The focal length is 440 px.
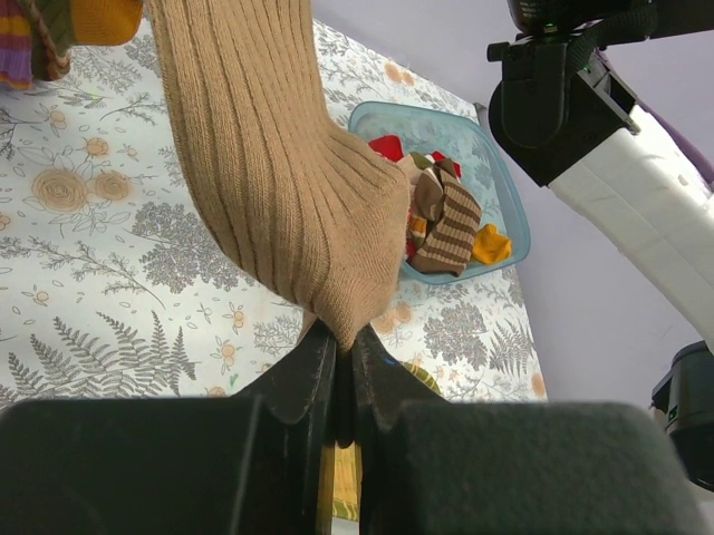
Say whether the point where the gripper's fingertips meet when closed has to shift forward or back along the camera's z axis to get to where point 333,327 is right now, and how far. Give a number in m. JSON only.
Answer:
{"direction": "back", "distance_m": 0.036}

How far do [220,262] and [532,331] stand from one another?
0.619 meters

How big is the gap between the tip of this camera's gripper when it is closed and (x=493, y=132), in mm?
182

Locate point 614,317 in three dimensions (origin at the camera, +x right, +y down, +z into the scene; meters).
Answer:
(0.440, 0.075, 0.717)

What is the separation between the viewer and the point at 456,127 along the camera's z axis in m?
0.703

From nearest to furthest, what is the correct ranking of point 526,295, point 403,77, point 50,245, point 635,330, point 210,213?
point 210,213, point 50,245, point 635,330, point 403,77, point 526,295

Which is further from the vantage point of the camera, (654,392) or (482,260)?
(482,260)

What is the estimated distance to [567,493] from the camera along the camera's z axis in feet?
0.097

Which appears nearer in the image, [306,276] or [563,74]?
[306,276]

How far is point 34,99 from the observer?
37.2cm

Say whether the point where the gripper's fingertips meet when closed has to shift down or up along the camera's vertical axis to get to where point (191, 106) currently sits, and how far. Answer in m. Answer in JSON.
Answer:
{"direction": "up", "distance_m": 0.056}

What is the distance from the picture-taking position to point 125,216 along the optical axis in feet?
1.284

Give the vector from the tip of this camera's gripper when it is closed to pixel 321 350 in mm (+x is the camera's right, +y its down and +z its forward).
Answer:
(-5, 1, -44)

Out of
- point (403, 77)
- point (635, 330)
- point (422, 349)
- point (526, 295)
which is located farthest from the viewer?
point (526, 295)

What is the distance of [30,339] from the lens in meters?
0.320

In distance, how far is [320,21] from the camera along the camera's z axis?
0.677 meters

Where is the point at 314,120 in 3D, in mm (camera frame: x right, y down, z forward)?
(-9, -41, 120)

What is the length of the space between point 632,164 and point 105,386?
1.285ft

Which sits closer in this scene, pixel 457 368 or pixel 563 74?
pixel 563 74

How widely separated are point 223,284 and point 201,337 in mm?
57

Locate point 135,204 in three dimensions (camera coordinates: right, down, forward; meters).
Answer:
(-0.196, -0.062, 0.401)

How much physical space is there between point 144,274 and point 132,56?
0.235 meters

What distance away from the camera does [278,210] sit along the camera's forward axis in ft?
0.349

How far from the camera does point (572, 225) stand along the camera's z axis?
786mm

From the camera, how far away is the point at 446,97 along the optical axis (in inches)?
33.66

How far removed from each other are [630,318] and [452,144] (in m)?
0.404

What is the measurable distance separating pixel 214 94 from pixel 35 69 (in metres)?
0.354
